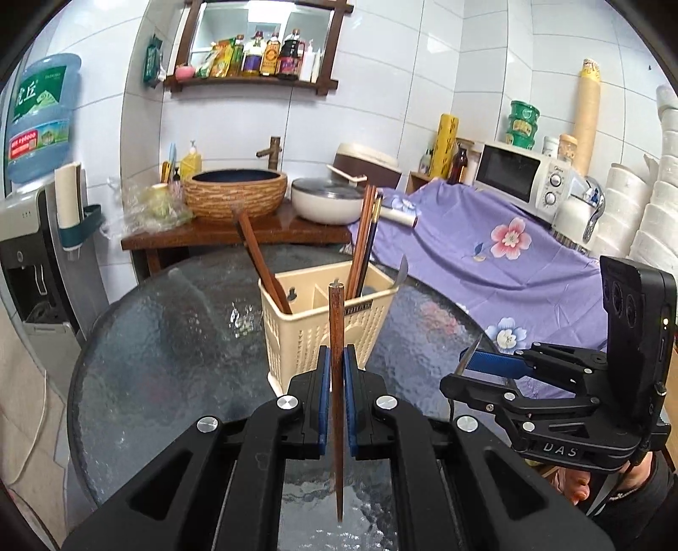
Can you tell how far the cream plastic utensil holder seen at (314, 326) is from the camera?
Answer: 24.4 cm
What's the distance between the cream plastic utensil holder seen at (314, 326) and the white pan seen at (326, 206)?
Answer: 65.3 cm
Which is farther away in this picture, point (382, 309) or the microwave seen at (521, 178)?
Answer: the microwave seen at (521, 178)
